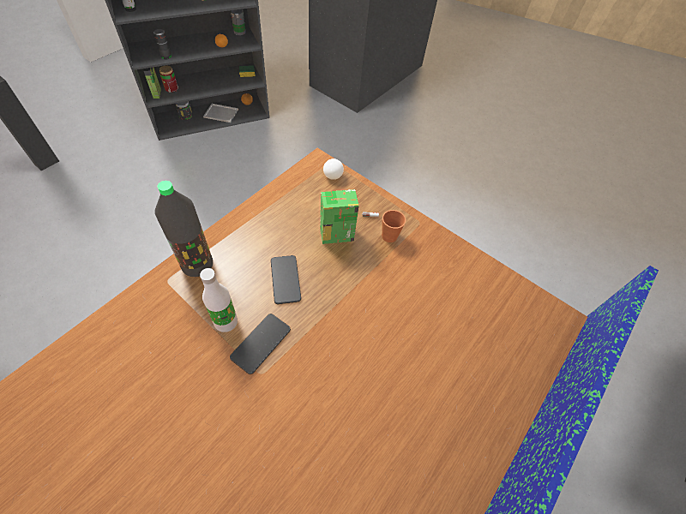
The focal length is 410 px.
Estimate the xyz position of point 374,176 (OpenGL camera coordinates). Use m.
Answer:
(0.184, 0.476, -2.426)

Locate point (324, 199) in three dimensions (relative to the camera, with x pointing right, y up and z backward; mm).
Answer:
(-49, 155, -1109)

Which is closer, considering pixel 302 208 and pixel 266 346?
pixel 266 346

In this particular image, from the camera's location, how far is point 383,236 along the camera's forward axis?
4.040 feet

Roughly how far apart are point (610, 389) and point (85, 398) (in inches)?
76.97

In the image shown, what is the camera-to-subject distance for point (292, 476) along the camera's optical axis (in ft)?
2.880

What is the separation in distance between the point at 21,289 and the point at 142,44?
4.553 ft

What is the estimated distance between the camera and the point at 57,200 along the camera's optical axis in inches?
85.65

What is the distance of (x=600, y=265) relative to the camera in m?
2.163

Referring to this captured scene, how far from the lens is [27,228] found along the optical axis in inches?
81.23

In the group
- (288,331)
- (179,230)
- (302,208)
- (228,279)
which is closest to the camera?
(179,230)

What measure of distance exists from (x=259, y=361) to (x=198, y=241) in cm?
33.5

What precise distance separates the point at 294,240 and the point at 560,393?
0.784 meters

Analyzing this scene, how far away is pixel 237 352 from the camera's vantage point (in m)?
1.014

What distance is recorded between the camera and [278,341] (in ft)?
3.401

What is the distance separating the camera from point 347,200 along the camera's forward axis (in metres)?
1.112

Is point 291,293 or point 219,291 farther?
point 291,293
